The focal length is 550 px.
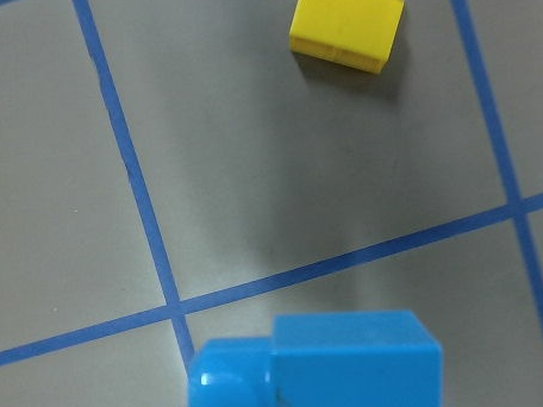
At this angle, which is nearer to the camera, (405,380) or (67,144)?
(405,380)

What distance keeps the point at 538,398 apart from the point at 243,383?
0.322 metres

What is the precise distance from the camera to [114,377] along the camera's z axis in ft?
1.245

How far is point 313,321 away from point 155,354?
269 millimetres

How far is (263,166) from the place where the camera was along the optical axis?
1.239 ft

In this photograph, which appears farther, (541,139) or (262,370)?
(541,139)

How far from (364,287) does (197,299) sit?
11.6cm

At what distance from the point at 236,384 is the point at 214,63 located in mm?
291

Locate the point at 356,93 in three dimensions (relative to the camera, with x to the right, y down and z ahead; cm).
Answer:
(5.7, -7.4, 37.5)

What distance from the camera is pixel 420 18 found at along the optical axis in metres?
0.374

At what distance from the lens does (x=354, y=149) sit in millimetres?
375

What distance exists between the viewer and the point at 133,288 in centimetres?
38.0

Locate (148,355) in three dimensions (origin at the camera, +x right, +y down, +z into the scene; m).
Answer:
(-0.086, 0.106, 0.379)

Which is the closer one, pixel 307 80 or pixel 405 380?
pixel 405 380

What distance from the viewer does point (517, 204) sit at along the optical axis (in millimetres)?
370

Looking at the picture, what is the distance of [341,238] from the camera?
375 millimetres

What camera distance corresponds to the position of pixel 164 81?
381 mm

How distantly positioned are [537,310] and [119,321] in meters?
0.285

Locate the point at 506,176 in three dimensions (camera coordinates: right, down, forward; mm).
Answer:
(157, -18, 371)

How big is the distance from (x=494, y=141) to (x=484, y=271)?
0.088 m

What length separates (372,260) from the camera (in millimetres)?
374
